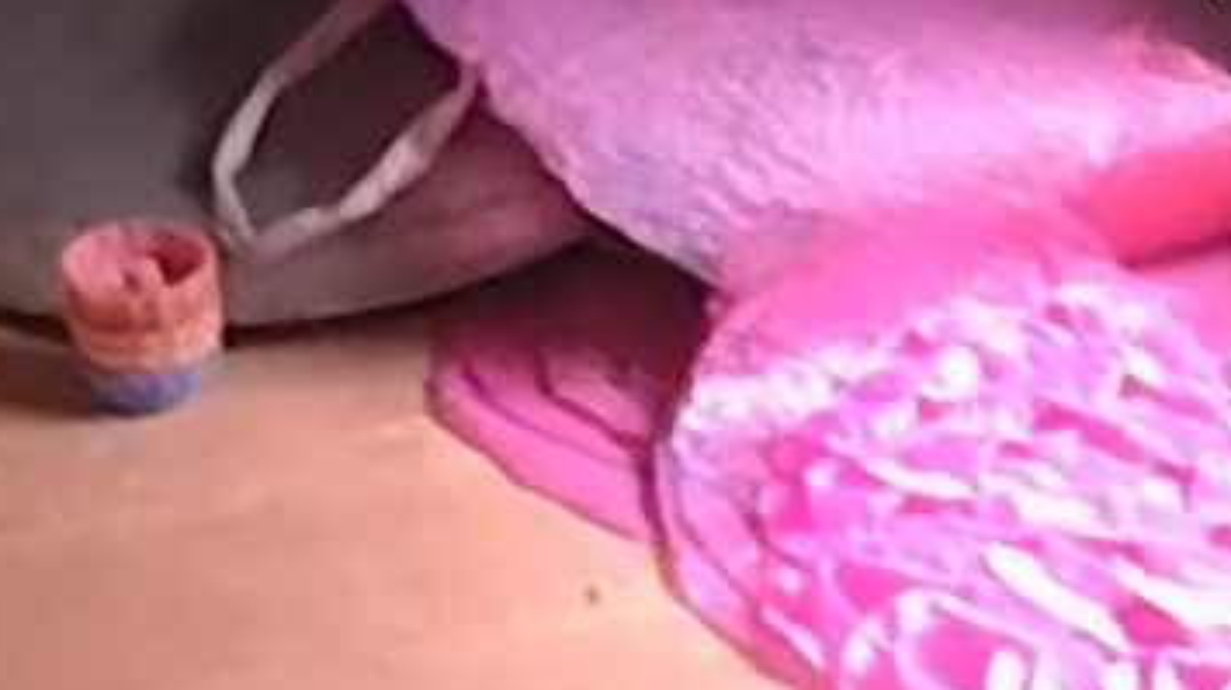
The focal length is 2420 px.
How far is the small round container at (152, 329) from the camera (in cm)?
103.5
